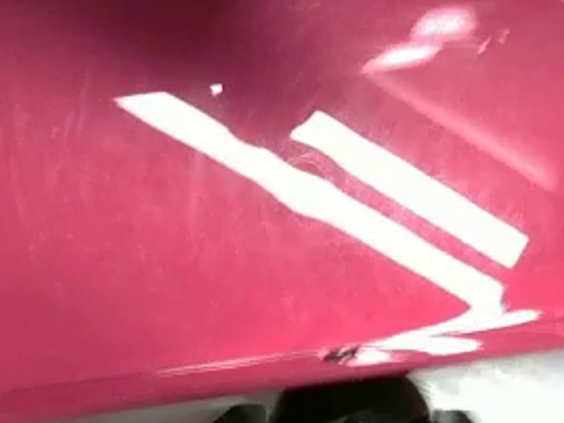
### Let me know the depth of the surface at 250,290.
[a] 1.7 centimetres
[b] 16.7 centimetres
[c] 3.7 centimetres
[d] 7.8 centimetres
b

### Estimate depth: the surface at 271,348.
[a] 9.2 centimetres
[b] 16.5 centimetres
b

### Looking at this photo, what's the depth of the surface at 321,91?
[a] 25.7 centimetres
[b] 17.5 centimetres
b

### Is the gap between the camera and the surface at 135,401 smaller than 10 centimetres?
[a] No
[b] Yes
a

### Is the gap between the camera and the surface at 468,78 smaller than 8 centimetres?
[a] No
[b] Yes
a

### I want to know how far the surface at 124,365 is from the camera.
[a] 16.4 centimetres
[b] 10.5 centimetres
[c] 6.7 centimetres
a

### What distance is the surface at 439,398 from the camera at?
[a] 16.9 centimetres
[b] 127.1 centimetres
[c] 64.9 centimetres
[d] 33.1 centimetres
a

